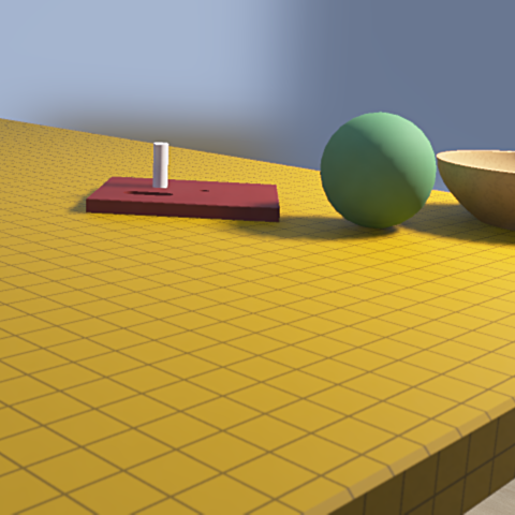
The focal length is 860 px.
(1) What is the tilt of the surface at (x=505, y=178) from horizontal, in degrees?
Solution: 80 degrees.
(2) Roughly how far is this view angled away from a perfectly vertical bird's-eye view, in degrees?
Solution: 77 degrees.
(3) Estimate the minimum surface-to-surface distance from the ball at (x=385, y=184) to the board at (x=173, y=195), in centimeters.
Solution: 3 centimeters.
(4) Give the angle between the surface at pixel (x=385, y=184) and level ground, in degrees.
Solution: 86 degrees.
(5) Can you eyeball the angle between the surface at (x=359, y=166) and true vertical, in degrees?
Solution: 11 degrees.
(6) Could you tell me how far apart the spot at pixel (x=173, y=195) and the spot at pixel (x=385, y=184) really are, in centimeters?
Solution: 13 centimeters.
